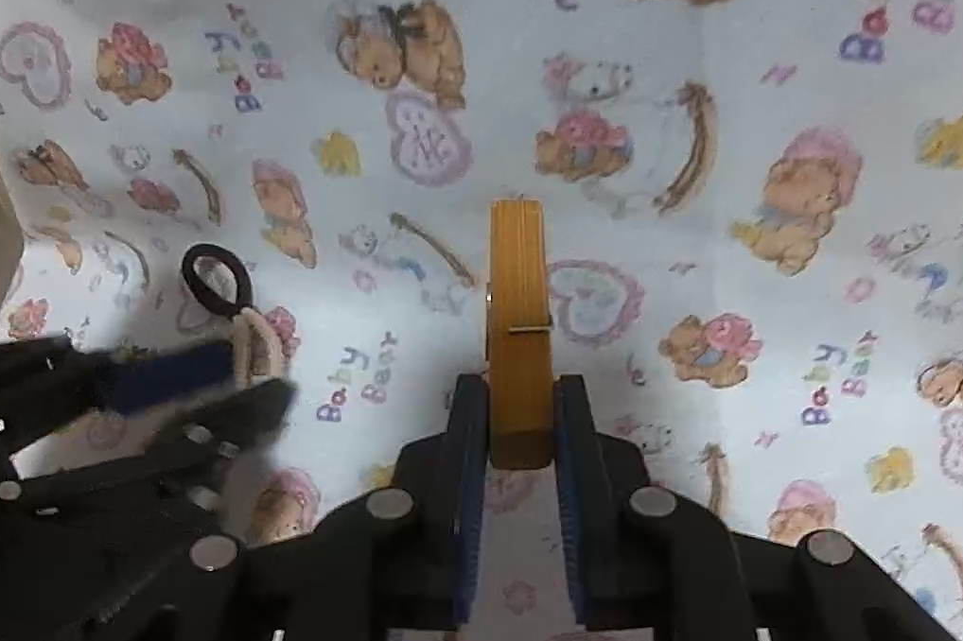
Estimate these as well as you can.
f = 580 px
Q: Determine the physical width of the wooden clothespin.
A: ~1.4 centimeters
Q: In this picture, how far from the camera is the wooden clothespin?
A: ~12.5 centimeters
